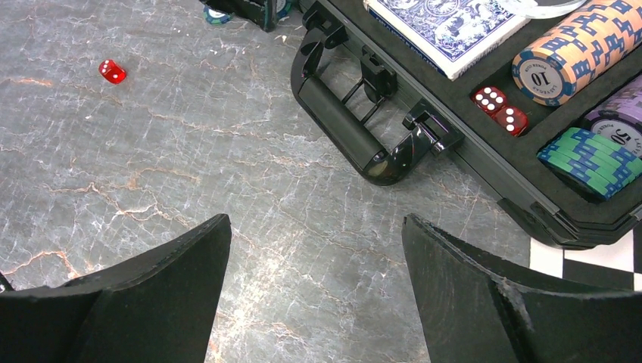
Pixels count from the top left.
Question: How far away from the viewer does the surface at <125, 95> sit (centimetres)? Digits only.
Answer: 34

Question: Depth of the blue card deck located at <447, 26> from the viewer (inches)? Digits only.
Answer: 8

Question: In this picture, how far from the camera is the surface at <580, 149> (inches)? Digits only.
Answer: 7

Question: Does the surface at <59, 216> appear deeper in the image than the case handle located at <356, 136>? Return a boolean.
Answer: True

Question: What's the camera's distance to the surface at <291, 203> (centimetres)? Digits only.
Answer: 26

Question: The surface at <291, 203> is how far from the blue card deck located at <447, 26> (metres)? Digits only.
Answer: 0.17

